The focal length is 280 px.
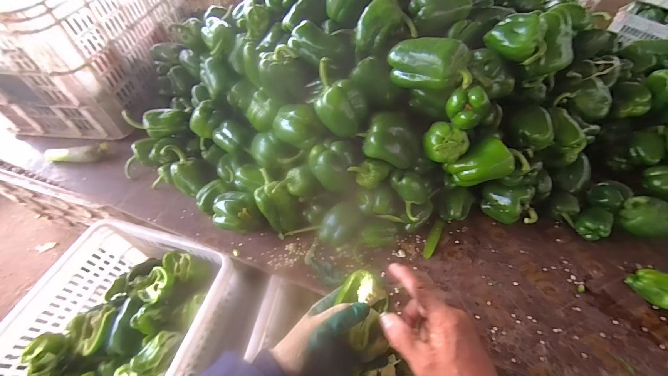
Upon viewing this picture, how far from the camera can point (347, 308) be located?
12.30 inches

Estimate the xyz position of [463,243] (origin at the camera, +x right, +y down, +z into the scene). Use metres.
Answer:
(0.239, 0.102, 0.520)

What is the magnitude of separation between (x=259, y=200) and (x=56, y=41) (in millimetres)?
515

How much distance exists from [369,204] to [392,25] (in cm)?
30.1

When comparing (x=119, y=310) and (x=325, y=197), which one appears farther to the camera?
(x=119, y=310)

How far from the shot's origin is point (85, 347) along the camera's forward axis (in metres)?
0.567

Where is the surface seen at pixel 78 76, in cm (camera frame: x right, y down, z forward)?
(-54.0, -23.5, 59.6)

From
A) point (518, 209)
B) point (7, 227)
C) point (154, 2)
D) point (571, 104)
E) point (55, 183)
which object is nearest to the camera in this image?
point (518, 209)

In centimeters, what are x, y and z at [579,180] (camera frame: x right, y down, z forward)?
(47.4, -1.5, 54.4)

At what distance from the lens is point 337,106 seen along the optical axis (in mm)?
422

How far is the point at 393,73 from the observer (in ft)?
1.500

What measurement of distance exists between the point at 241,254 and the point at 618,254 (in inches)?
26.41

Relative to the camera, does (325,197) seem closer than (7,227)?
Yes

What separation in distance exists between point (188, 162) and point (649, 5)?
2166mm

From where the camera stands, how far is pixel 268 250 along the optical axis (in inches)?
20.49

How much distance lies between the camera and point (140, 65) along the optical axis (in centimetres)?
75.6

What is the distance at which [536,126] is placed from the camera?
18.79 inches

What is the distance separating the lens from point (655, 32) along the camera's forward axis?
52.26 inches

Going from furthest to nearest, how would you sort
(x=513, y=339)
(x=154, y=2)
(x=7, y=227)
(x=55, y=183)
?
(x=7, y=227), (x=154, y=2), (x=55, y=183), (x=513, y=339)

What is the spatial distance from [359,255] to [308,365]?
0.241 meters

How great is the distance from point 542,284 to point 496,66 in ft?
1.207

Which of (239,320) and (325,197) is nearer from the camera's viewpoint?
(325,197)

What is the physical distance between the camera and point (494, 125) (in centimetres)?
50.6
